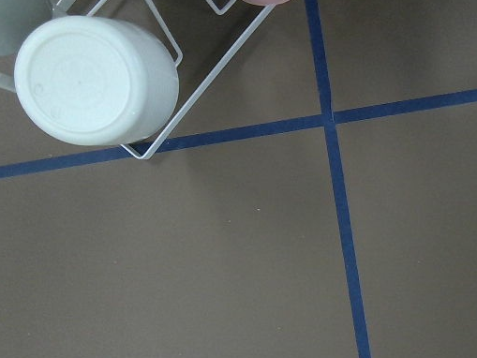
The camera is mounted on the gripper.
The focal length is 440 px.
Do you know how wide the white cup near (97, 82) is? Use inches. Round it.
2
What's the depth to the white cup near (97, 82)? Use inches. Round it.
8
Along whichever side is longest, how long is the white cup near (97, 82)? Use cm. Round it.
8
